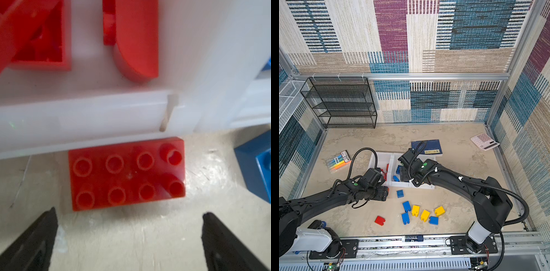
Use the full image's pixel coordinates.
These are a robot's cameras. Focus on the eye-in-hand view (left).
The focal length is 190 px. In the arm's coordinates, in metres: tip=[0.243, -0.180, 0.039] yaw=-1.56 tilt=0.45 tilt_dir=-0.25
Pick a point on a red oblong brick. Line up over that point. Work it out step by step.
Red oblong brick: pixel (126, 173)
Where the gripper would land: (123, 199)
Gap right in the image ≈ 0.000 m
Gap up in the image ≈ 0.021 m
Image right, in the arm's axes = (cos(yaw), sin(yaw)) = (cos(-1.56), sin(-1.56)) = (0.011, -1.000)
Image up, in the arm's axes = (-sin(yaw), cos(yaw)) = (1.000, 0.011)
Move = gap right * image right + gap up * image up = 0.000 * (0.011, -1.000) + 0.021 * (1.000, 0.011) = (0.021, 0.000) m
Target = tip + move = (0.243, -0.180) + (0.021, 0.000) = (0.264, -0.180) m
Length of the move = sqrt(0.021^2 + 0.000^2) = 0.021 m
Lined up to begin with (within 0.02 m)? 0.021 >= 0.02, so no
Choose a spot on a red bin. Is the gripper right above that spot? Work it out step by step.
Red bin: pixel (17, 129)
Where the gripper would land: (123, 199)
Gap right in the image ≈ -0.043 m
Gap up in the image ≈ 0.047 m
Image right, in the arm's axes = (cos(yaw), sin(yaw)) = (cos(-1.56), sin(-1.56)) = (0.011, -1.000)
Image up, in the arm's axes = (-sin(yaw), cos(yaw)) = (1.000, 0.011)
Move = gap right * image right + gap up * image up = -0.043 * (0.011, -1.000) + 0.047 * (1.000, 0.011) = (0.047, 0.044) m
Target = tip + move = (0.243, -0.180) + (0.047, 0.044) = (0.290, -0.136) m
Length of the move = sqrt(0.047^2 + 0.044^2) = 0.064 m
Lined up (within 0.02 m)? 0.064 >= 0.02, so no
